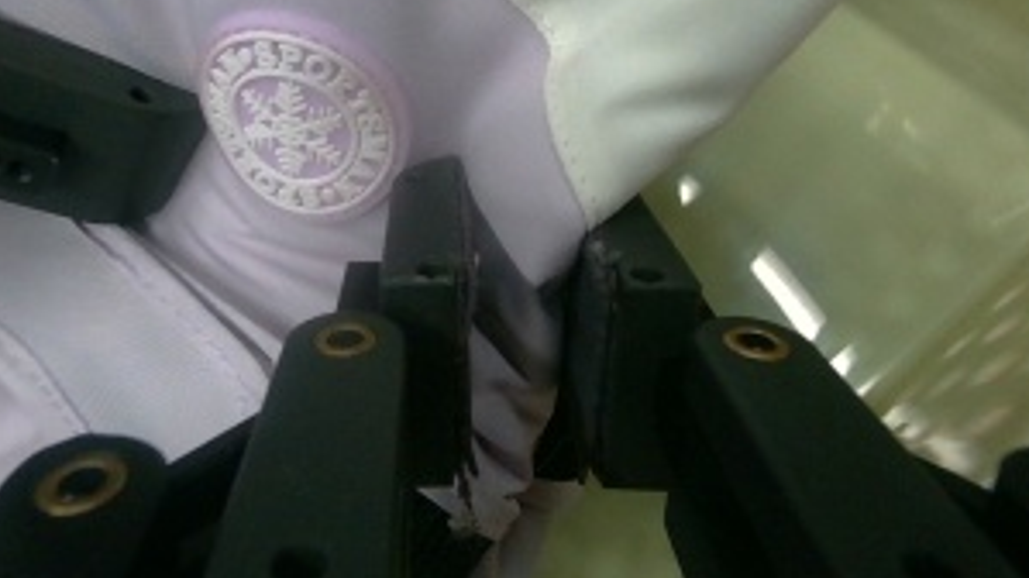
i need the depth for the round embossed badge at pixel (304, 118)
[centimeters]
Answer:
8.4 centimeters
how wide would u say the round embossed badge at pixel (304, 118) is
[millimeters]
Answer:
24 millimeters
